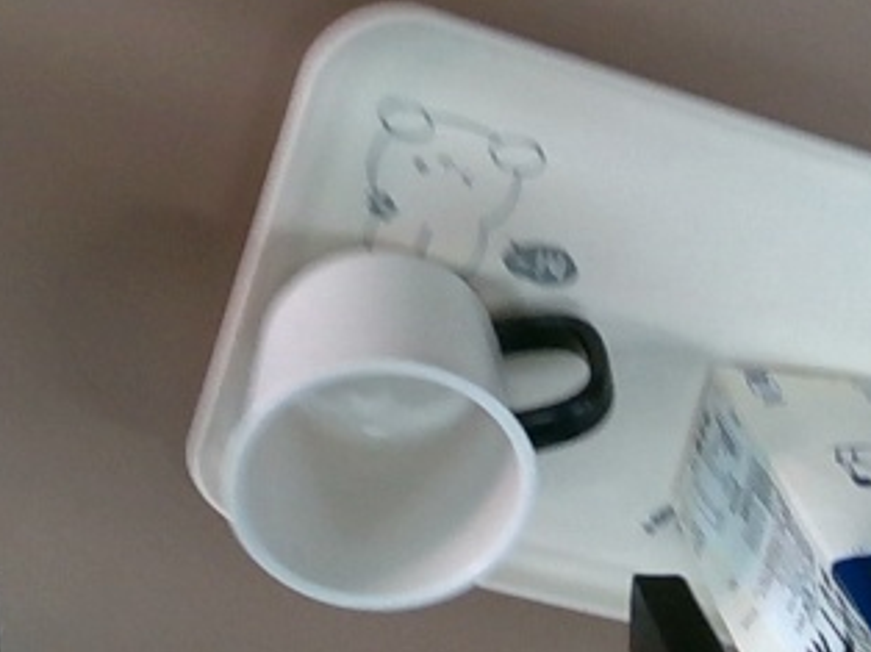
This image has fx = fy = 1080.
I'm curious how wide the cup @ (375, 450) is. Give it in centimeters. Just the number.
9.4
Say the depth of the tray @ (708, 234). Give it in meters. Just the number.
0.388
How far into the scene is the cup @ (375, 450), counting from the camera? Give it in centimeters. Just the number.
40.8
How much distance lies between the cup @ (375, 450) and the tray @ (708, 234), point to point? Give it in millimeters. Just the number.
148
